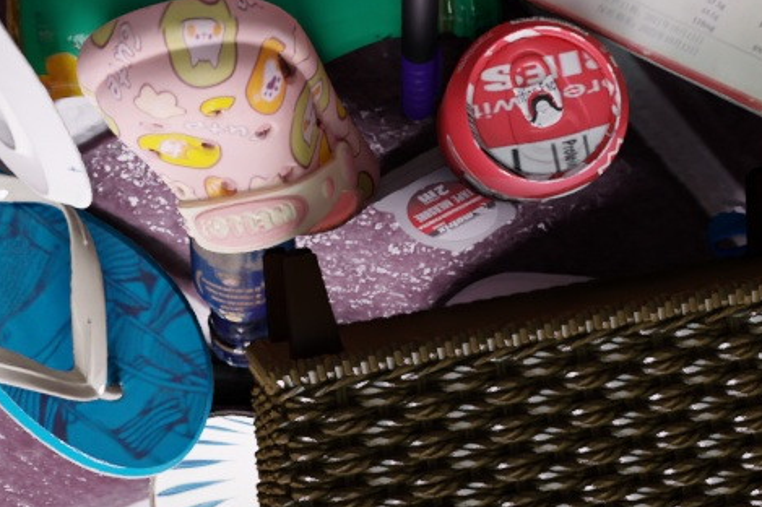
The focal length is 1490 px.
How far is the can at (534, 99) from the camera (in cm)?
65.8
